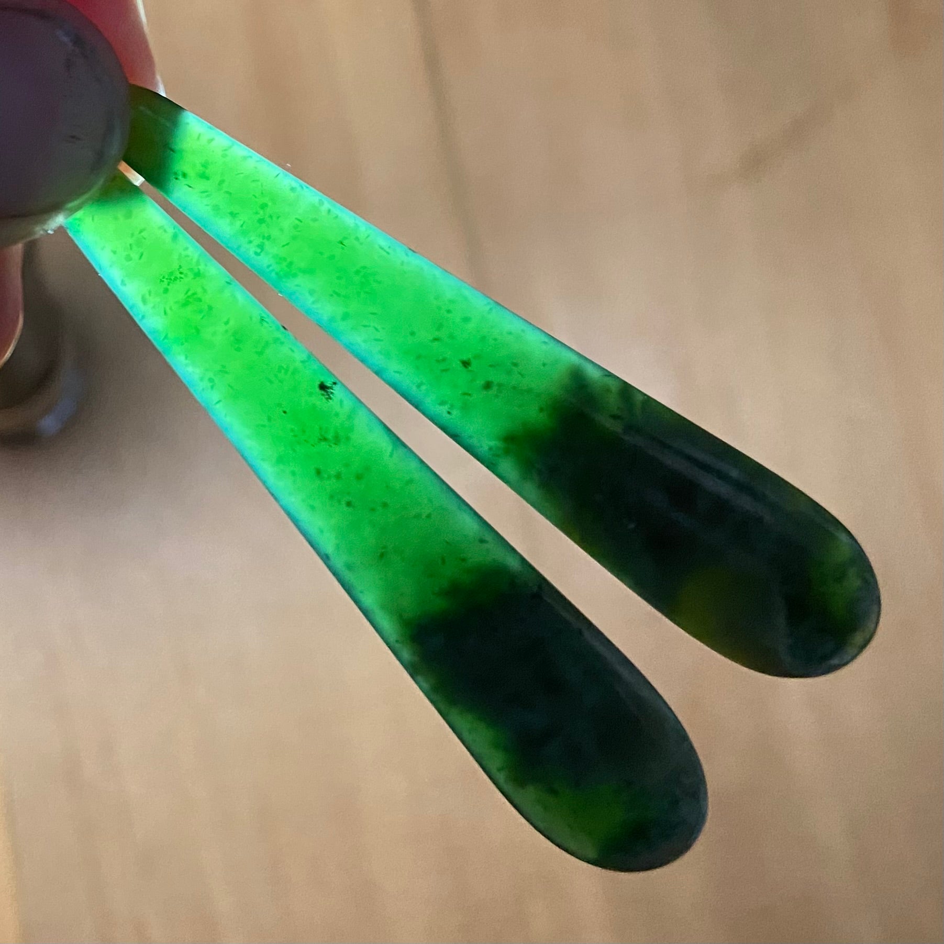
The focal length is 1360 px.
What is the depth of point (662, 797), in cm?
7.9
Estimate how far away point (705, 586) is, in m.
0.08
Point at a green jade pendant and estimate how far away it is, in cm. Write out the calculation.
Location: (539, 417)
Opposite edges: (131, 122), (862, 648)
Size in the image = √((862 - 131)² + (648 - 122)²) = 901 px
True size ≈ 5.6 cm
Distance = focal length × true size / size in the image = 1360 × 5.6 / 901 = 8.5 cm
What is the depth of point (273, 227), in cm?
8.9
